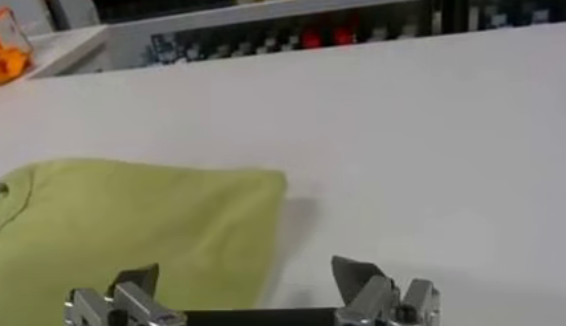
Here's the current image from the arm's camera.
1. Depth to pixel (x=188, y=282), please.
26.2 cm.
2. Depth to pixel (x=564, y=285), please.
23.6 cm.
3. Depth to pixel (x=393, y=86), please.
43.7 cm.
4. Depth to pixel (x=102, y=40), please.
90.9 cm.
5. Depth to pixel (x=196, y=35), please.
135.5 cm.
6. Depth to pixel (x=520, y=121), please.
35.6 cm.
